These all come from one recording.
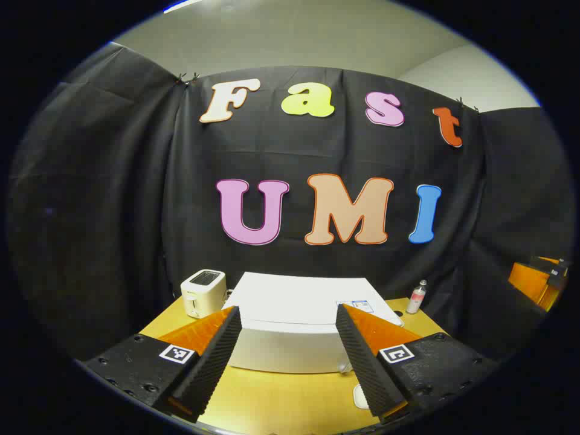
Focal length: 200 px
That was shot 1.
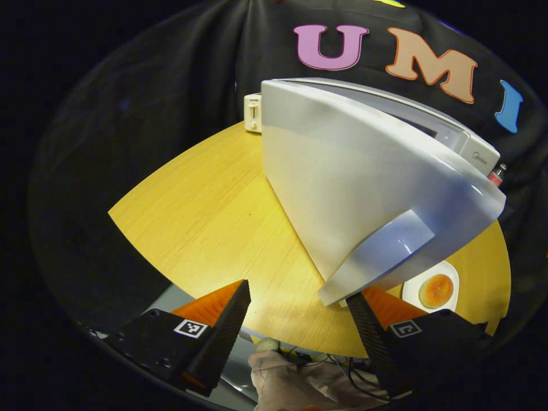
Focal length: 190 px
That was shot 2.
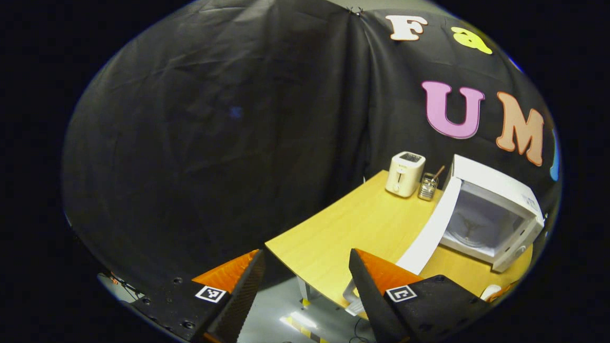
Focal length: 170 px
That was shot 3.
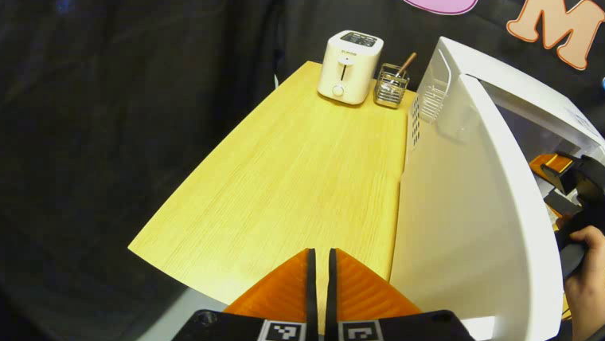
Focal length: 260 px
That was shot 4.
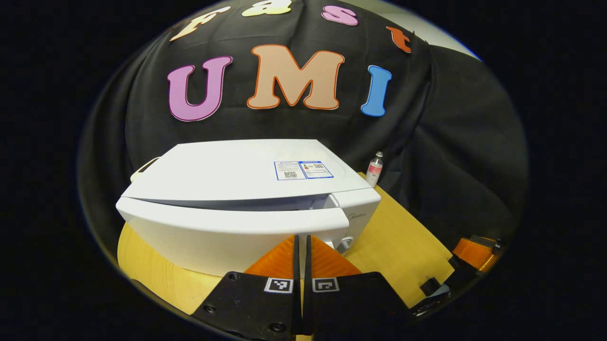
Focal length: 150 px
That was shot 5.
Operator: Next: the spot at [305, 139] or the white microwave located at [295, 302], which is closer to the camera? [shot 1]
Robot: Closer: the white microwave located at [295, 302]
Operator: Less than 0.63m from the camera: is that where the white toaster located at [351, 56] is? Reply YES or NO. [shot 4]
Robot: YES
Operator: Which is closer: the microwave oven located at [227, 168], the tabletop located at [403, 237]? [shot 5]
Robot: The microwave oven sits closer.
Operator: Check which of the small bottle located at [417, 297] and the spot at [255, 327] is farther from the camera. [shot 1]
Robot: The small bottle located at [417, 297].
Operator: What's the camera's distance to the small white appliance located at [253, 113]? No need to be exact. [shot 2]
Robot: The camera is 0.55m from the small white appliance located at [253, 113].
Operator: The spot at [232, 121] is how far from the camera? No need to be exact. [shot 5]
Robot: Estimated at 0.49m.
